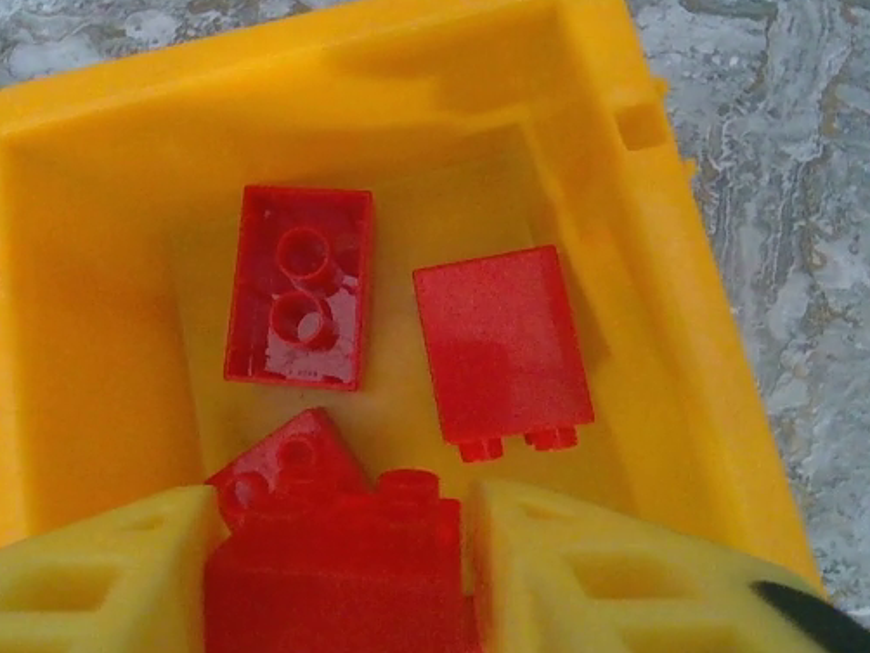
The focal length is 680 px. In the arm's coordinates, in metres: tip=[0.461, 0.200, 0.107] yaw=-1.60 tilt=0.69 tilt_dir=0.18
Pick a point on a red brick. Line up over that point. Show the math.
Red brick: pixel (335, 605)
Spot straight below the gripper: (344, 514)
Gap right in the picture ~ 0.001 m
Gap up in the picture ~ -0.008 m
Picture right, in the arm's axes = (cos(yaw), sin(yaw)) = (cos(-1.60), sin(-1.60)) = (-0.029, -1.000)
Picture up, in the arm's axes = (-sin(yaw), cos(yaw)) = (1.000, -0.029)
Move = gap right * picture right + gap up * picture up = 0.001 * (-0.029, -1.000) + (-0.008) * (1.000, -0.029) = (-0.008, -0.001) m
New position = tip + move = (0.461, 0.200) + (-0.008, -0.001) = (0.453, 0.199) m
Distance to move = sqrt((-0.008)**2 + (-0.001)**2) = 0.008 m
Lined up before moving (within 0.02 m)? 0.008 < 0.02, so yes
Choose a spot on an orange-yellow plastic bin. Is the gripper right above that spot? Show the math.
Orange-yellow plastic bin: pixel (300, 101)
Spot straight below the gripper: (344, 514)
Gap right in the picture ~ -0.009 m
Gap up in the picture ~ 0.072 m
Picture right, in the arm's axes = (cos(yaw), sin(yaw)) = (cos(-1.60), sin(-1.60)) = (-0.029, -1.000)
Picture up, in the arm's axes = (-sin(yaw), cos(yaw)) = (1.000, -0.029)
Move = gap right * picture right + gap up * picture up = -0.009 * (-0.029, -1.000) + 0.072 * (1.000, -0.029) = (0.072, 0.007) m
New position = tip + move = (0.461, 0.200) + (0.072, 0.007) = (0.533, 0.207) m
Distance to move = sqrt(0.072**2 + 0.007**2) = 0.072 m
Lined up (within 0.02 m)? 0.072 >= 0.02, so no
